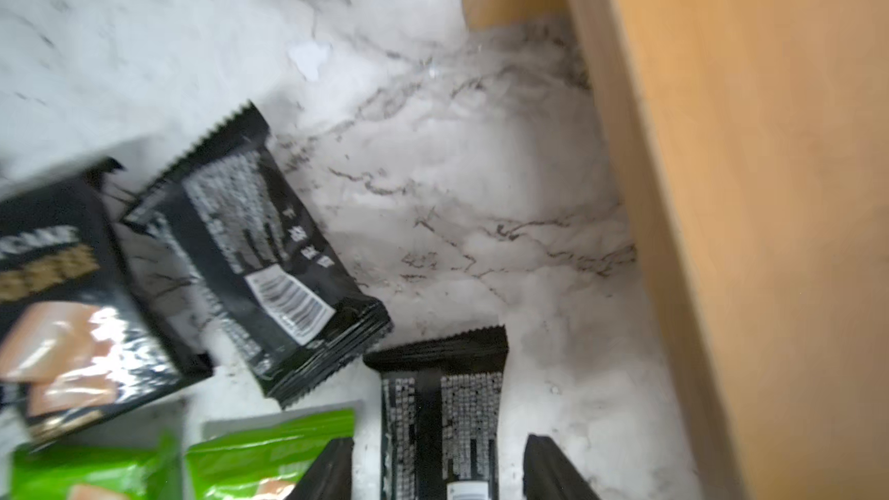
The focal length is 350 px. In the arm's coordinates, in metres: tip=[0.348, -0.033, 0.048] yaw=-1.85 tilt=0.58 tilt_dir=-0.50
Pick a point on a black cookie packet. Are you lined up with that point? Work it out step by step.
Black cookie packet: pixel (49, 334)
Where the gripper would land: (421, 427)
Offset right in the image ~ -0.109 m
Offset up in the image ~ 0.032 m
Image right, in the arm's axes = (cos(yaw), sin(yaw)) = (cos(-1.85), sin(-1.85)) = (-0.276, -0.961)
Image up, in the arm's axes = (-sin(yaw), cos(yaw)) = (0.961, -0.276)
Move = offset right * image right + offset up * image up = -0.109 * (-0.276, -0.961) + 0.032 * (0.961, -0.276) = (0.061, 0.096) m
Target = tip + move = (0.348, -0.033) + (0.061, 0.096) = (0.409, 0.063) m
Distance to move = sqrt(0.061**2 + 0.096**2) = 0.114 m
Lined up (within 0.02 m)? 0.114 >= 0.02, so no
